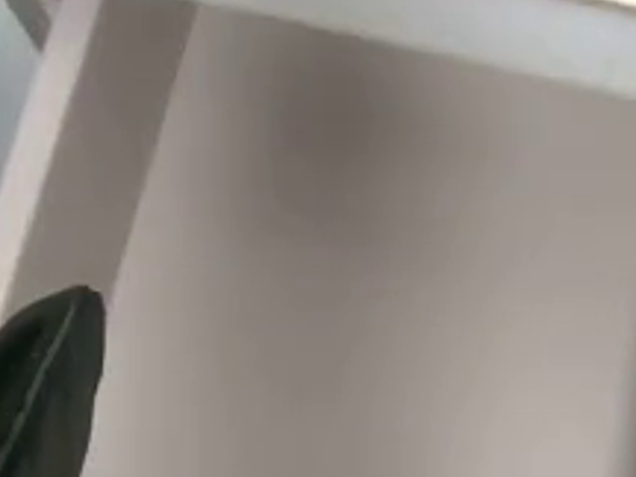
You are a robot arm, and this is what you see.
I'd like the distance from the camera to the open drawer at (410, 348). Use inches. ~21.9 in
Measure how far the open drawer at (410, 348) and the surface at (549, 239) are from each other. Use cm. ~10.8 cm
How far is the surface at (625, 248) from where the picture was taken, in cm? ~57.4 cm
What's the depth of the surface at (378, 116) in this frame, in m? ~0.598 m
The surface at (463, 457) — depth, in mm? ~532 mm
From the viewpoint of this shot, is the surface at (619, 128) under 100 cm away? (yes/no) Yes
